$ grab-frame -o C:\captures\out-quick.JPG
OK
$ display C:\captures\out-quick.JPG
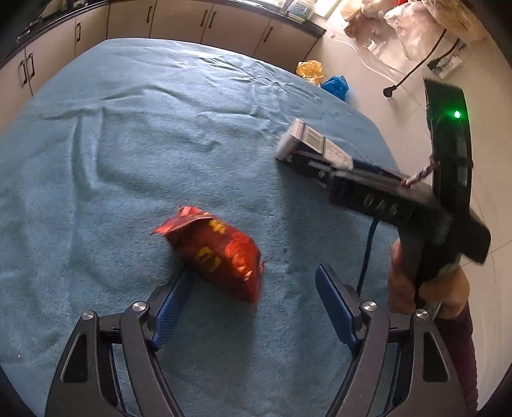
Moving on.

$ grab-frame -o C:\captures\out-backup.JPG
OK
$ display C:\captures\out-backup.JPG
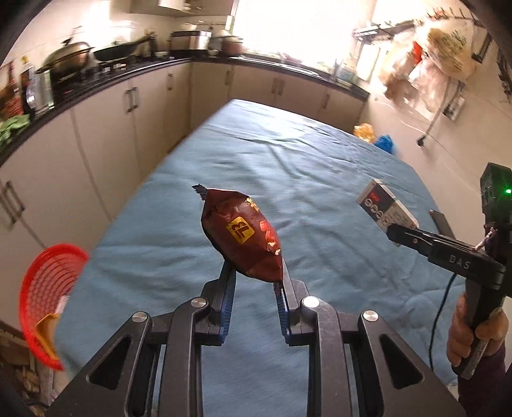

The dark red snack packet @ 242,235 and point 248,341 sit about 11 cm from each other.
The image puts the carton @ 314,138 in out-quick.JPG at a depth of 18 cm.
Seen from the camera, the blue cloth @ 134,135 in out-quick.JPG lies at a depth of 14 cm.
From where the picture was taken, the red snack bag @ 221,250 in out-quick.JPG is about 11 cm away.
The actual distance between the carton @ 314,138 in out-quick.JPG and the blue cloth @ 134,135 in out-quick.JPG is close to 17 cm.
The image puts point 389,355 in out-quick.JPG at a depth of 15 cm.
